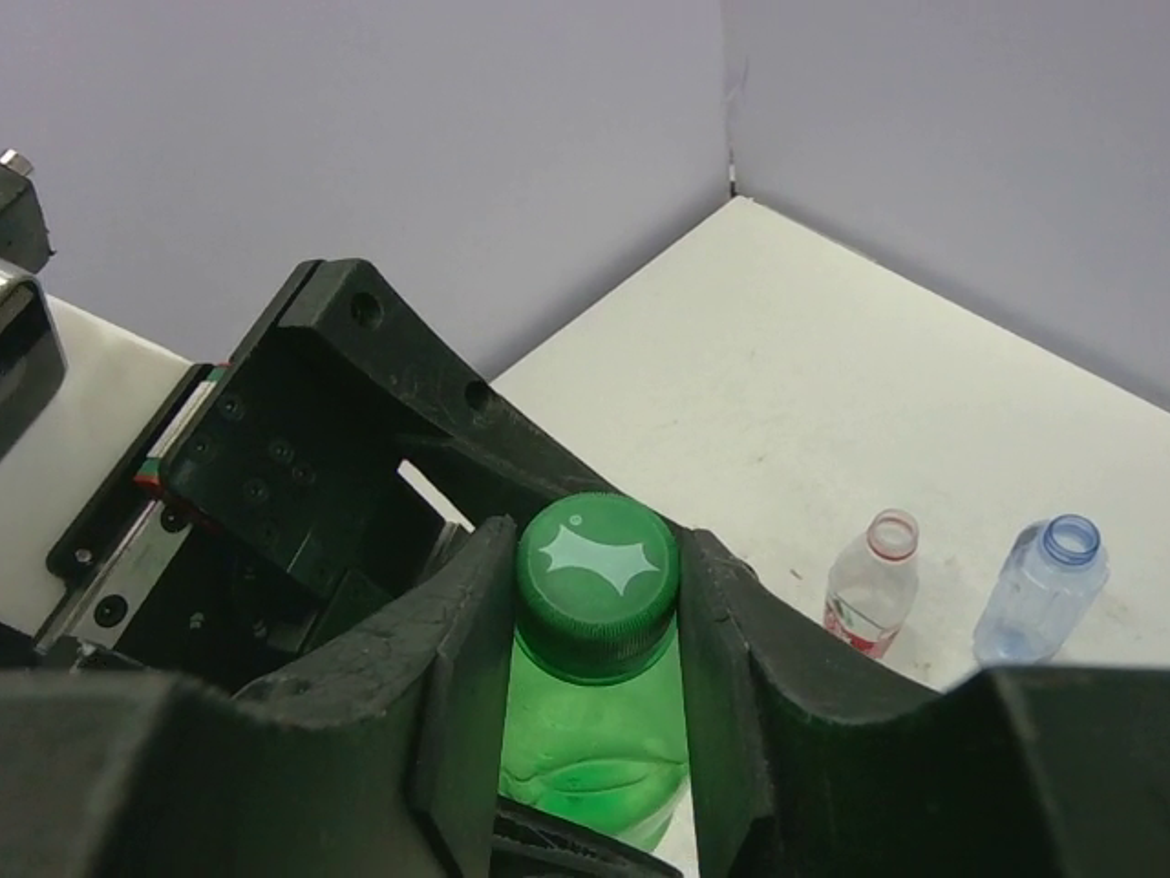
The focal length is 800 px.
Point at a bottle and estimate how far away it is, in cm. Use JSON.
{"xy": [1052, 580], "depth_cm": 49.3}
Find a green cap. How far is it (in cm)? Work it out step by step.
Location: (598, 547)
Endpoints: (597, 494), (597, 683)
Size in pixels = 683 - 494 = 189 px
True size: about 3.3 cm
Depth = focal length * true size / size in pixels = 800 * 3.3 / 189 = 14.0 cm
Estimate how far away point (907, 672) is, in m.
0.620
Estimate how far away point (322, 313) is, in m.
0.162
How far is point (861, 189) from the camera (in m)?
0.832
